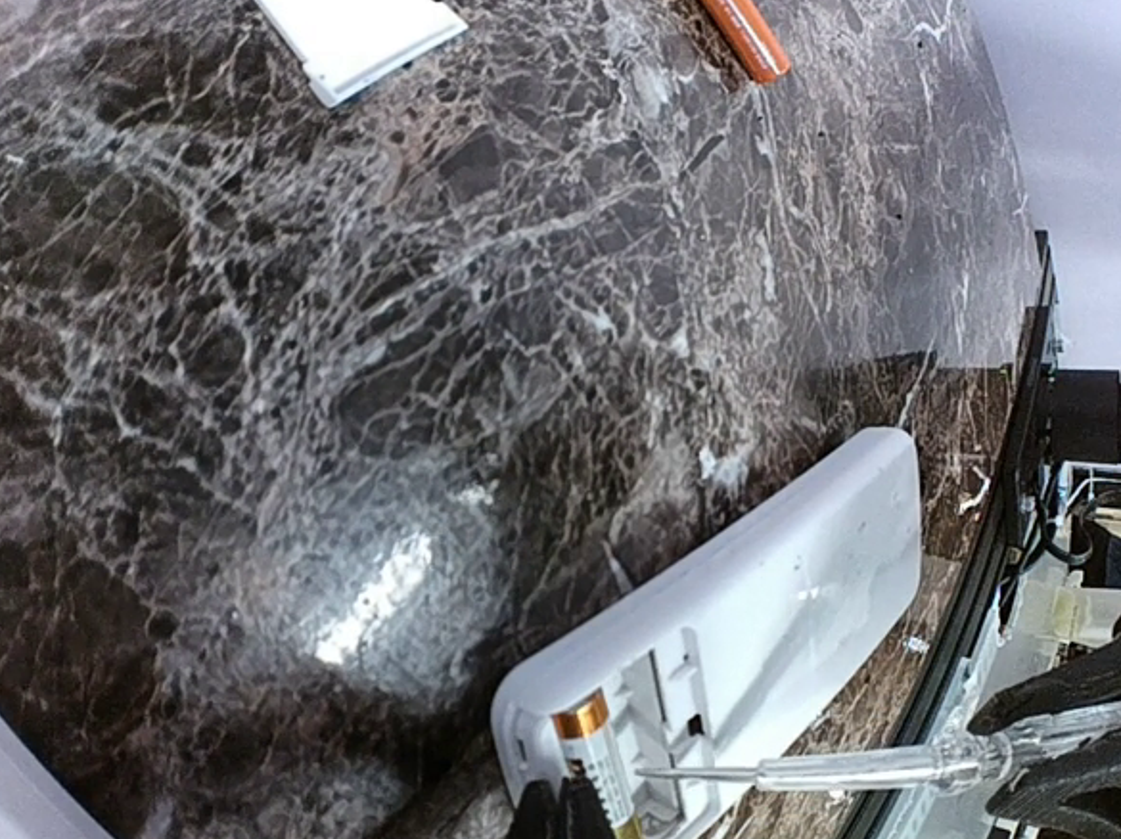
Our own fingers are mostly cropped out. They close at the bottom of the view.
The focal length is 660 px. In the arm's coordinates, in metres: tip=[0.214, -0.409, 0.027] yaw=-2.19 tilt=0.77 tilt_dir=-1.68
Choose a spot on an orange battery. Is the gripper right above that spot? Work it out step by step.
Orange battery: pixel (763, 43)
Spot straight below the gripper: (508, 771)
Gap right in the picture: about 0.067 m
Gap up in the picture: about 0.145 m
Picture right, in the arm's axes = (cos(yaw), sin(yaw)) = (cos(-2.19), sin(-2.19)) = (-0.580, -0.814)
Picture up, in the arm's axes = (-sin(yaw), cos(yaw)) = (0.814, -0.580)
Move = gap right * picture right + gap up * picture up = 0.067 * (-0.580, -0.814) + 0.145 * (0.814, -0.580) = (0.079, -0.139) m
New position = tip + move = (0.214, -0.409) + (0.079, -0.139) = (0.293, -0.548) m
Length of the move = sqrt(0.079^2 + (-0.139)^2) = 0.160 m
Lined up (within 0.02 m)? 0.160 >= 0.02, so no
